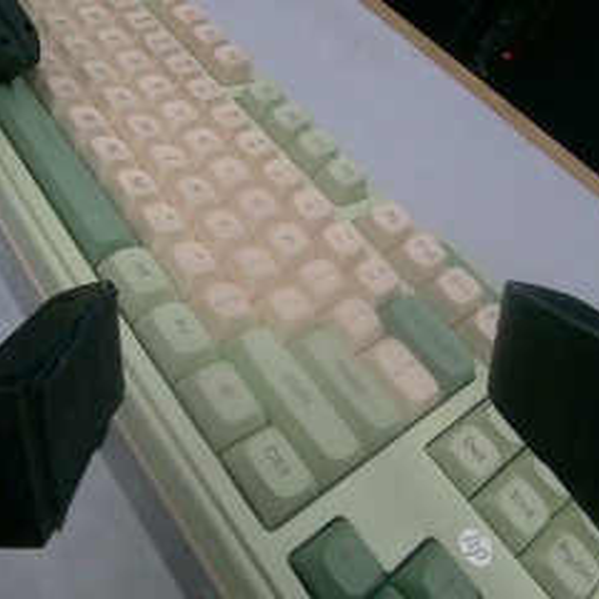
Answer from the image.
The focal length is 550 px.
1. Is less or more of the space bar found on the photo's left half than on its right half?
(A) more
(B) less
A
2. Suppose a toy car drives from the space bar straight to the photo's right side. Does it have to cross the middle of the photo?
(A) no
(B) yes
B
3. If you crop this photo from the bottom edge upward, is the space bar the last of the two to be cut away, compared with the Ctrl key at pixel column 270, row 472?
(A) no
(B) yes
B
